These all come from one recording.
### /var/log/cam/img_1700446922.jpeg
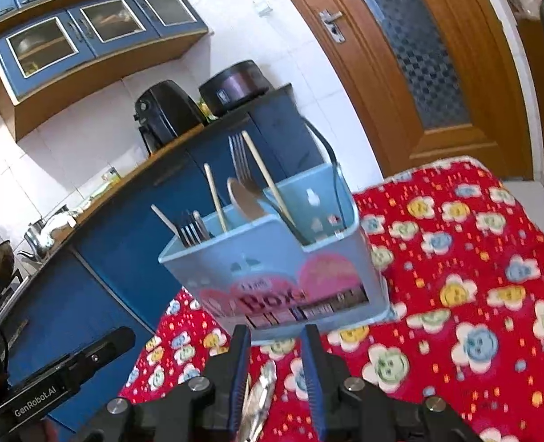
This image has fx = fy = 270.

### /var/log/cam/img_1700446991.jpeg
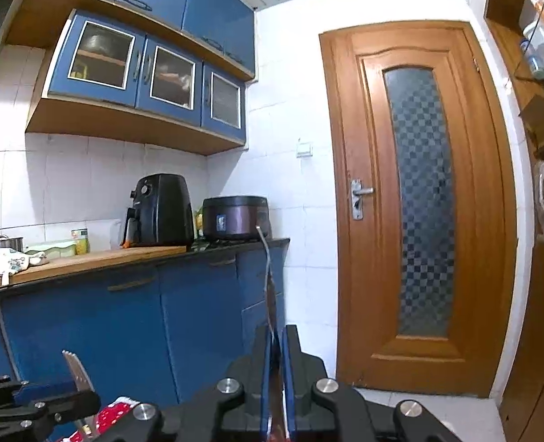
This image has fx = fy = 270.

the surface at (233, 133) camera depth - 140.0cm
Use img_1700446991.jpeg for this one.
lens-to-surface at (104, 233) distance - 102.7cm
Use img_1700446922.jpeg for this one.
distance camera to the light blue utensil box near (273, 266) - 21.5cm
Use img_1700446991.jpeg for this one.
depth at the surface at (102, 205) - 103.7cm
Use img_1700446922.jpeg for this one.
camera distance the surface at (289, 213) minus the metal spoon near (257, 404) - 5.9cm
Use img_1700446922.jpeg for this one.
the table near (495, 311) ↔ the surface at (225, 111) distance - 128.9cm
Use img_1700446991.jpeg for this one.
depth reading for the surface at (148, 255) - 67.8cm
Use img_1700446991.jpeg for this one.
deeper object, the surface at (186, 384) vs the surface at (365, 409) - the surface at (186, 384)
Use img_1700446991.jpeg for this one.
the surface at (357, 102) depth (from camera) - 118.9cm
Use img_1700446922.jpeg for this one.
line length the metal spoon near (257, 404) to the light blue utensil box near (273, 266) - 12.7cm
